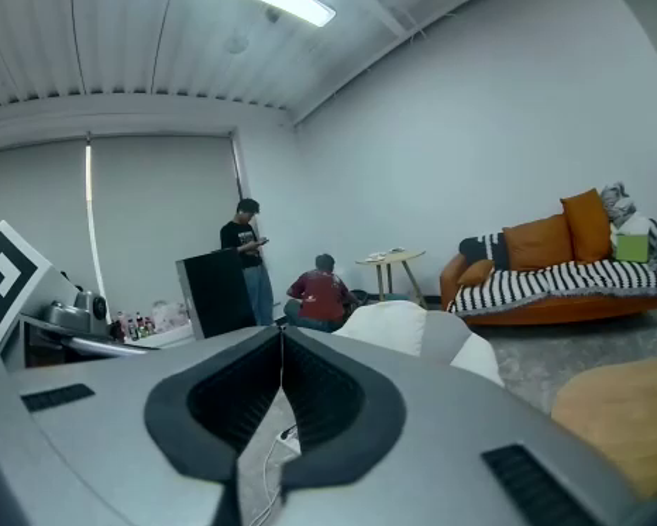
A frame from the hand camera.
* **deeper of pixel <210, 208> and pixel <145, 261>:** pixel <210, 208>
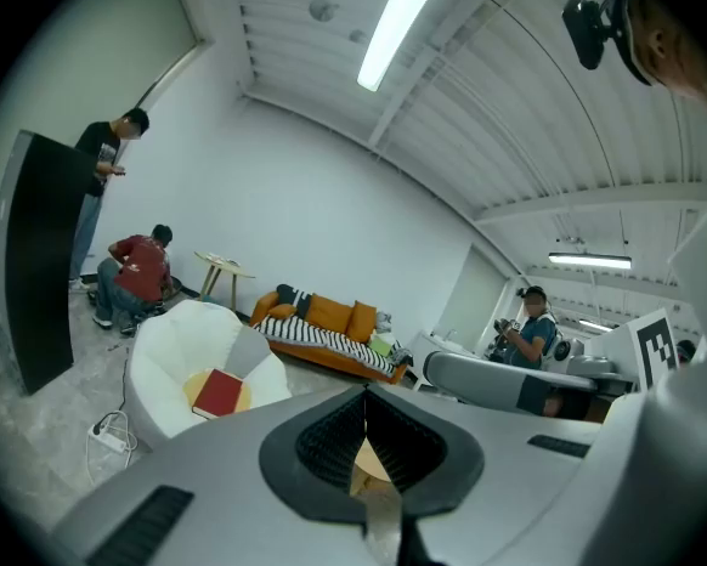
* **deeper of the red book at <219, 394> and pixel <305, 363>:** pixel <305, 363>
